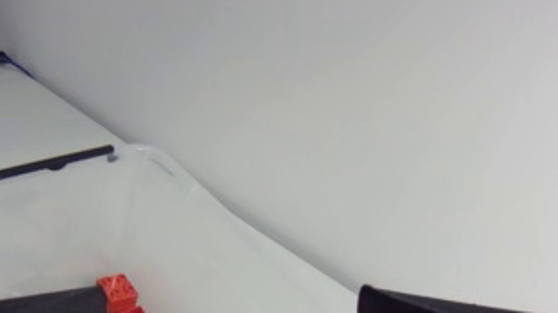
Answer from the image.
the depth at point (433, 172)?
A) 2525 mm B) 463 mm C) 815 mm D) 1434 mm
B)
what is distance of the container at (254, 294) to the camera
A) 283 mm B) 168 mm
A)
Camera distance of point (151, 261)?
A) 555 mm B) 346 mm
B)
How far off is point (252, 109) from whoever took this picture?
A) 1290 mm B) 546 mm C) 839 mm
B)
Of point (86, 82) and point (308, 225), which one is farther from the camera?
A) point (86, 82) B) point (308, 225)
A)
